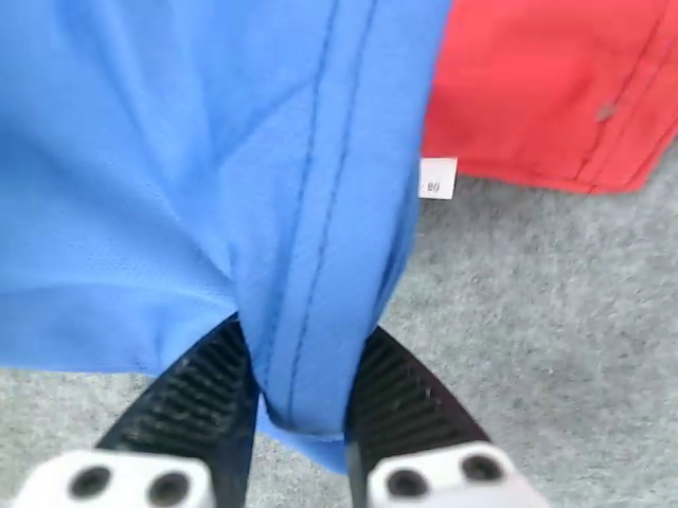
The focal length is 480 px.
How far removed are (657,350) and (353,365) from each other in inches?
7.46

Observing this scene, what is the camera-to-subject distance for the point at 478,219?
8.10 inches

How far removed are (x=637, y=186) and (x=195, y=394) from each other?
0.577 ft

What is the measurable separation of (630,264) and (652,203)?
0.089 feet

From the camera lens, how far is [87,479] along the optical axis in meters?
0.074

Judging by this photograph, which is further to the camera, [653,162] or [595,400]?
[595,400]

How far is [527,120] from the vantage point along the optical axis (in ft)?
0.557

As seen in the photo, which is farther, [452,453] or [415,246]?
[415,246]

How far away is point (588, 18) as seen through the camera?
0.489ft

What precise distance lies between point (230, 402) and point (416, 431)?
0.116 ft

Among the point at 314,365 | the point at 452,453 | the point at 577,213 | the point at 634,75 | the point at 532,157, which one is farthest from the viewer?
the point at 577,213

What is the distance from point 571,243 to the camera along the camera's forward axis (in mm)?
209

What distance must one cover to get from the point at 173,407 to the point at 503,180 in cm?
15.0

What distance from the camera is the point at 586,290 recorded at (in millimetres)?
215

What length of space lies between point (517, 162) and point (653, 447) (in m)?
0.170

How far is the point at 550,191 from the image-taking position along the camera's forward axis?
0.202 metres

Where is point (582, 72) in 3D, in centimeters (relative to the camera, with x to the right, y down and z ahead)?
(8.2, -5.8, 16.0)

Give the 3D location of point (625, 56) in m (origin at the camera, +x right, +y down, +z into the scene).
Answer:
(0.094, -0.062, 0.156)

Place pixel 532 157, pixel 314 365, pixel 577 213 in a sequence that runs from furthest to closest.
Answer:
1. pixel 577 213
2. pixel 532 157
3. pixel 314 365

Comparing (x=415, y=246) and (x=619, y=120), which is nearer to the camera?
(x=619, y=120)

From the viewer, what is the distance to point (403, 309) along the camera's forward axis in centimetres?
21.8

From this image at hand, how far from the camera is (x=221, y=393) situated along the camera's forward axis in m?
0.094

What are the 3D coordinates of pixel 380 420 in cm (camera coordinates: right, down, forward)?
(0.9, 3.2, 9.0)
